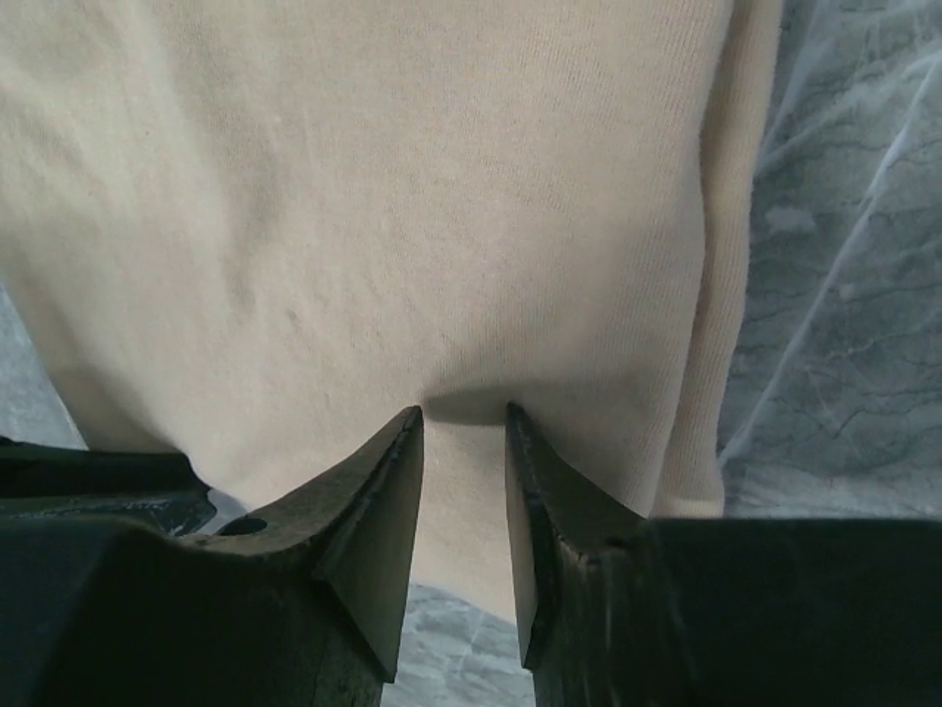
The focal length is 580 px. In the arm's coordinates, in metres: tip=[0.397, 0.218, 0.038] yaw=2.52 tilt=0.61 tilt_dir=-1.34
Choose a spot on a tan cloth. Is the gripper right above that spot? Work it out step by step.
Tan cloth: pixel (296, 220)
Spot straight below the gripper: (465, 419)
Error right in the picture: about -0.048 m
Error up in the picture: about 0.047 m
Picture right, in the arm's axes = (cos(yaw), sin(yaw)) = (cos(2.52), sin(2.52)) = (-0.813, 0.582)
Picture up, in the arm's axes = (-sin(yaw), cos(yaw)) = (-0.582, -0.813)
Move = error right * picture right + error up * picture up = -0.048 * (-0.813, 0.582) + 0.047 * (-0.582, -0.813) = (0.012, -0.066) m
Target = tip + move = (0.397, 0.218) + (0.012, -0.066) = (0.409, 0.152) m
Distance to move = sqrt(0.012^2 + (-0.066)^2) = 0.067 m
Lined up (within 0.02 m)? 0.067 >= 0.02, so no
